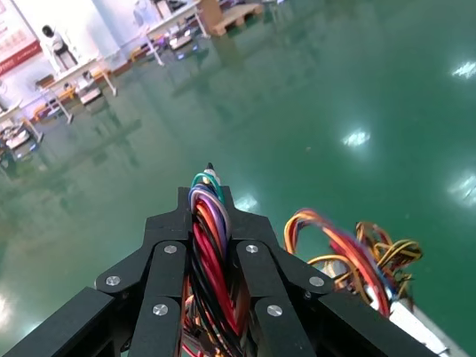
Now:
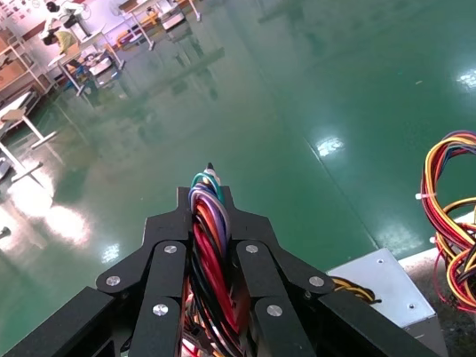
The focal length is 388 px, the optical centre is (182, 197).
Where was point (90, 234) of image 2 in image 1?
[11, 315]
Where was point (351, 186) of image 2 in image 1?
hidden
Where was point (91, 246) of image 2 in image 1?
[13, 328]
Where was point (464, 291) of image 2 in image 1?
hidden
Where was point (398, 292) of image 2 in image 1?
hidden
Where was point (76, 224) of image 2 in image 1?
out of view
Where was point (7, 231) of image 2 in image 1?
out of view
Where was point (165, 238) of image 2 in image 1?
on the gripper
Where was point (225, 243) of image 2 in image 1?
on the gripper
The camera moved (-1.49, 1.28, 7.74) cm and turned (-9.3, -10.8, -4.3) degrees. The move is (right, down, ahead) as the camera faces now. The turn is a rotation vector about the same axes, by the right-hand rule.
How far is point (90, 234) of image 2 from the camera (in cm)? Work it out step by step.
Match in image 1: (11, 315)
Lens distortion: small
Corrected for the turn = (11, 315) rotated by (9.3, 10.8, 4.3) degrees = (91, 235)
Parallax in x = 91 - 90 = 1 px, too small to triangulate
Estimated depth ≈ 301.0 cm
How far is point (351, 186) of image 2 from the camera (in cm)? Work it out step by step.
Match in image 1: hidden, so can't triangulate
Estimated depth ≈ 203.5 cm
